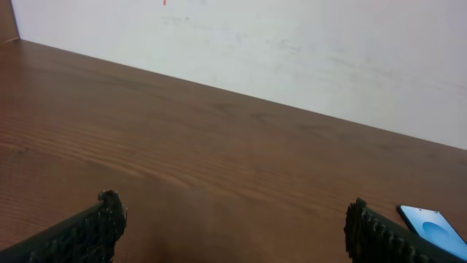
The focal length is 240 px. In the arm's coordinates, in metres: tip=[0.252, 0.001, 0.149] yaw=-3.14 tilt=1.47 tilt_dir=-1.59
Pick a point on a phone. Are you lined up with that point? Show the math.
Phone: at (430, 223)
Where the gripper would land if it went straight down: below the picture
Error right in the picture ≈ 0.341 m
Error up in the picture ≈ 0.165 m
Picture right, in the arm's axes = (cos(yaw), sin(yaw)) = (cos(-3.14), sin(-3.14)) = (-1.000, -0.002)
Picture up, in the arm's axes = (-sin(yaw), cos(yaw)) = (0.002, -1.000)
Move = error right * picture right + error up * picture up = 0.341 * (-1.000, -0.002) + 0.165 * (0.002, -1.000) = (-0.341, -0.166) m
New position = tip + move = (0.252, 0.001) + (-0.341, -0.166) = (-0.089, -0.165) m
Length of the move = sqrt((-0.341)^2 + (-0.166)^2) = 0.379 m
Lined up (within 0.02 m)? 0.379 >= 0.02, so no
